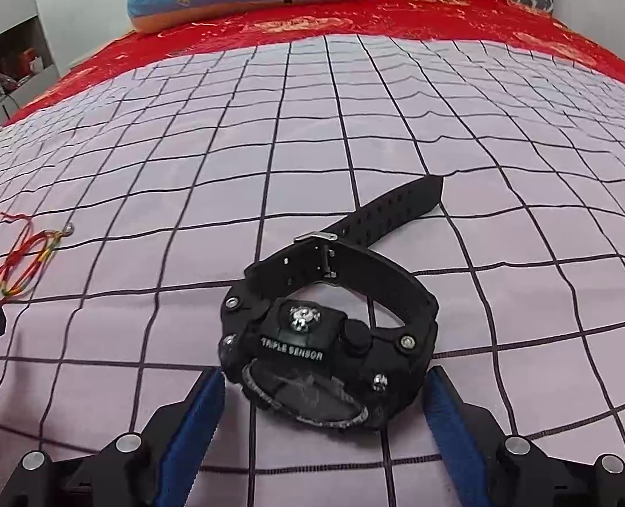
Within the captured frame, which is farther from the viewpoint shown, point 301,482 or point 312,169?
point 312,169

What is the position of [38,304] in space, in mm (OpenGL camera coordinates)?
(-153, -23, -151)

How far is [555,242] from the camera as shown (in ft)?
0.50

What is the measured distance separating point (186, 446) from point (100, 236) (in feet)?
0.51

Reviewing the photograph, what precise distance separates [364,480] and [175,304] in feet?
0.34

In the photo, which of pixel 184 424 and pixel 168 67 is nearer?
pixel 184 424

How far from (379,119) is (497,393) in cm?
20.6

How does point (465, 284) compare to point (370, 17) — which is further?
point (370, 17)

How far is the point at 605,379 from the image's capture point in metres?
0.10

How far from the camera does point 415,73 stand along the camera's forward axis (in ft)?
1.06

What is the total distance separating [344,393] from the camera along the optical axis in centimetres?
8.5

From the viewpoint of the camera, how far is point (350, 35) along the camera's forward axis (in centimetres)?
44.0

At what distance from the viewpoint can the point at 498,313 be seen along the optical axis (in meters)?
0.13

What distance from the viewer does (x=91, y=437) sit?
104 millimetres

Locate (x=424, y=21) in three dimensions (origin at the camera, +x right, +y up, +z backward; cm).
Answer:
(22.2, 48.9, -58.7)

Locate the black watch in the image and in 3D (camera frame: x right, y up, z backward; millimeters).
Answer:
[327,342], at (4, -20, -79)

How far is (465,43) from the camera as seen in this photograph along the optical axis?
1.408 feet

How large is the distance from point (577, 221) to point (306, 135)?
0.599ft
